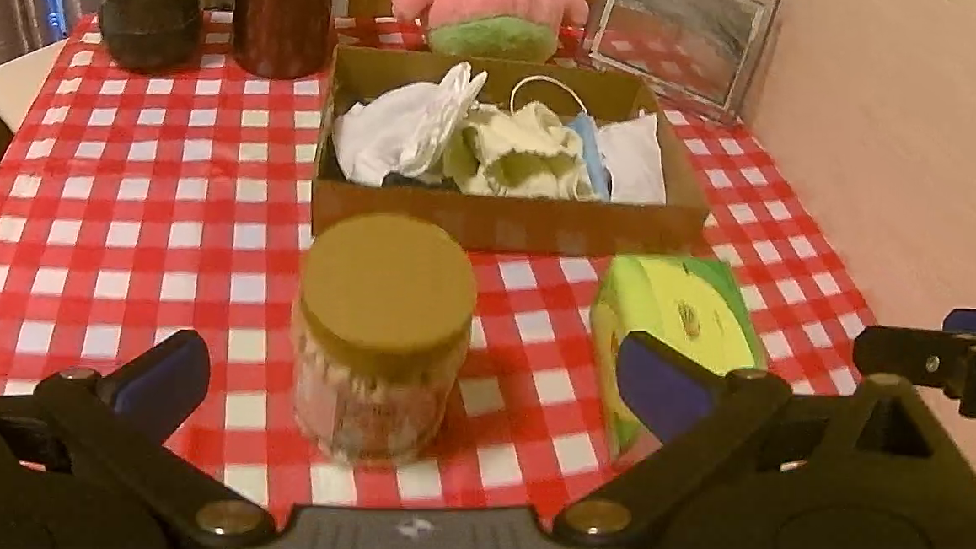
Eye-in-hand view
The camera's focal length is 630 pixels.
Operator: depth of the cardboard box at pixel (484, 223)
Use cm. Tell me briefly.
Robot: The depth is 46.5 centimeters.
Operator: Who's closer to the camera, the pink starfish plush or the gold-lidded nut jar? Tell me briefly.
Robot: It's the gold-lidded nut jar.
Operator: Tell me the width of the gold-lidded nut jar in the real world. Use cm. Tell me briefly.
Robot: roughly 8.5 centimeters
